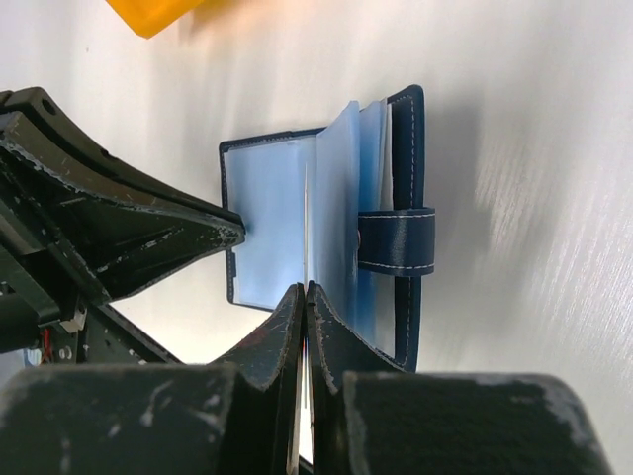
What's the depth of the point at (x=245, y=348) in this frame (mm)? Leave out the unit.
85
Estimate the distance that separates the point at (x=220, y=224) and the point at (x=391, y=230). Measure in mm. Leave out the unit.
112
depth from camera for the point at (x=220, y=224)
Measure in mm. Leave out the unit.
214
the camera and the point at (x=486, y=215) less than 300 millimeters apart? Yes or no?
Yes
